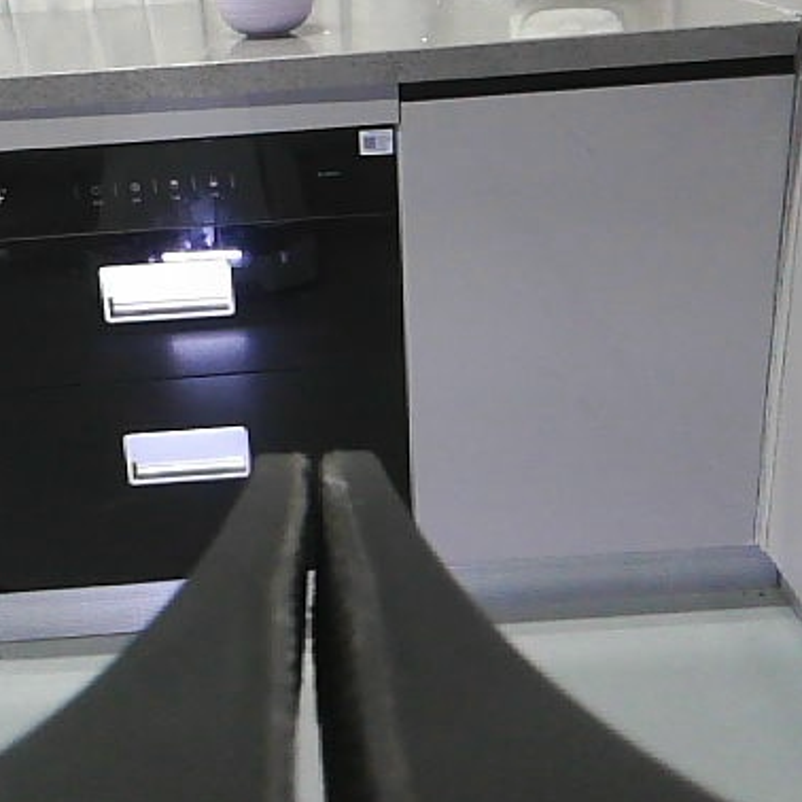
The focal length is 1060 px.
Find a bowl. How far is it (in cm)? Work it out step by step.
Position in the image: (259, 9)
Opposite edges: (219, 9), (310, 9)
Span in the image = 310 - 219 = 91 px
Actual span: about 11.4 cm
Depth = focal length * actual span / span in the image = 1060 * 11.4 / 91 = 132.8 cm
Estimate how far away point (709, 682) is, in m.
1.375
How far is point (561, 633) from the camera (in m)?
1.486
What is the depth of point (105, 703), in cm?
7.0
